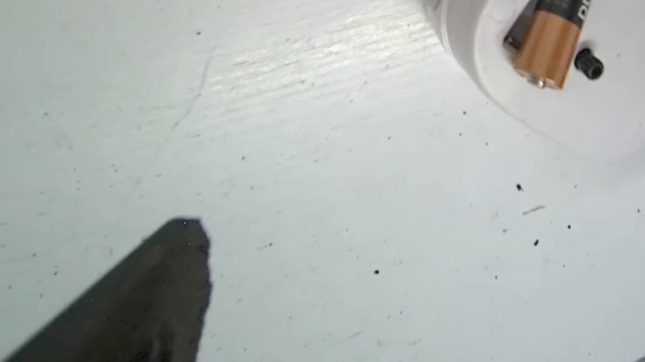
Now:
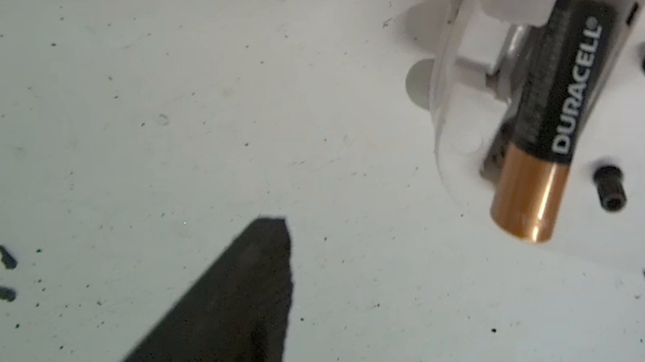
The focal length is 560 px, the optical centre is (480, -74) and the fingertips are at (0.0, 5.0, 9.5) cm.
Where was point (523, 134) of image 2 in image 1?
[555, 2]
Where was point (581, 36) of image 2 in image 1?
out of view
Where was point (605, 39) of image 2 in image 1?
out of view
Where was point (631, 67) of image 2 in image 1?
out of view
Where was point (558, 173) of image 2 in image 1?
[576, 35]
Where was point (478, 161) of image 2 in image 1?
[506, 29]
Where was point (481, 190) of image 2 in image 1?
[502, 56]
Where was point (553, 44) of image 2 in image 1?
out of view
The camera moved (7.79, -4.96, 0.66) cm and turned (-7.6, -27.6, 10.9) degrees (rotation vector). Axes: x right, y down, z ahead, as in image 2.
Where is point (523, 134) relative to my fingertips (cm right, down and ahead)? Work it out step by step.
Same point in image 1: (555, 2)
Lens distortion: small
Without the rotation = (555, 2) rotated by (7.6, 27.6, -10.9) degrees = (881, -114)
Shift in x = 881 - 523 = 358 px
Pixels from centre = 881 - 480 = 401 px
Depth = (focal length * move right - pixels from centre * move ahead) / shift = (560 * 7.79 - 401 * 0.66) / 358 = (4362.4 - 264.66) / 358 = 4097.74 / 358 = 11.4 cm
Right of the camera: about 0.9 cm
Down from the camera: about 4.0 cm
Offset = (right, down, depth) - fingertips = (0.9, 4.0, 11.4) - (0.0, 5.0, 9.5) = (0.9, -1.0, 1.9) cm
Is that point where the fingertips would close? no
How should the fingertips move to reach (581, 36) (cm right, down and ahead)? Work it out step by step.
Same point in image 1: out of view, so can't triangulate
Depth by eye: about 11.3 cm
Right of the camera = (x - centre x) * depth / focal length = (581 - 480) * 11.3 / 560 = 2.0 cm
Down from the camera = (y - centre y) * depth / focal length = (36 - (-74)) * 11.3 / 560 = 2.2 cm
Offset = (right, down, depth) - fingertips = (2.0, 2.2, 11.3) - (0.0, 5.0, 9.5) = (2.0, -2.8, 1.8) cm
Is that point where the fingertips would close? no
